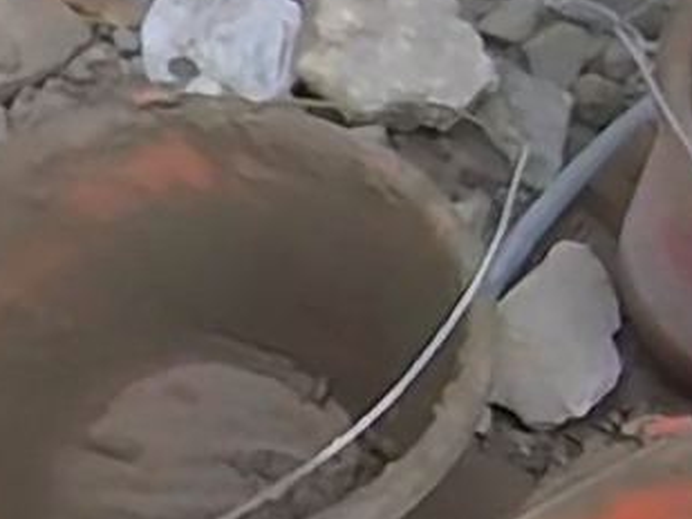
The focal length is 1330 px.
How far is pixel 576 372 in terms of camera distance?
712 millimetres

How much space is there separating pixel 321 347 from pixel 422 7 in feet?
0.92

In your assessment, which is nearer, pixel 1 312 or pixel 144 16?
pixel 1 312

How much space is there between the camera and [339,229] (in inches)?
23.75

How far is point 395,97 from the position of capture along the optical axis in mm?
824

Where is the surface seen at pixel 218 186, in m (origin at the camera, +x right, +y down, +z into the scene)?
(-0.058, -0.033, 0.618)

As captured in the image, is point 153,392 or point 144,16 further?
point 144,16

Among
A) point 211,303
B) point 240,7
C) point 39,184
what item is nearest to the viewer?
point 39,184

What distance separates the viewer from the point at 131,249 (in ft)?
2.08

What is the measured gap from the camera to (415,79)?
819 mm

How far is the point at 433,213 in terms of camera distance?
563 mm

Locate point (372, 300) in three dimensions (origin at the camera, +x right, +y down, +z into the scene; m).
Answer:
(0.013, 0.019, 0.624)

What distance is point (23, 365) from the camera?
63.4 cm

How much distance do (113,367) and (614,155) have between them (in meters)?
0.33

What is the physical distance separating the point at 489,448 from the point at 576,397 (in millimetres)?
55

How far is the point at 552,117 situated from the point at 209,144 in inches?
11.65

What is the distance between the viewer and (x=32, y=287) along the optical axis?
615 millimetres

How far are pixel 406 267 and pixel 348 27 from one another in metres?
0.28

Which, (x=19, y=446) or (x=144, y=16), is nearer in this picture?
(x=19, y=446)

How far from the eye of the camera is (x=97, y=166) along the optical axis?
0.59 meters

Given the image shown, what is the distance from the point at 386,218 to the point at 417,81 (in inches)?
9.93

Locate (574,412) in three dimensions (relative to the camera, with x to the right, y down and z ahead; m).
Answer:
(0.123, 0.082, 0.708)

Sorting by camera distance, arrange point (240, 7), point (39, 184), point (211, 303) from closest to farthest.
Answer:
point (39, 184) < point (211, 303) < point (240, 7)
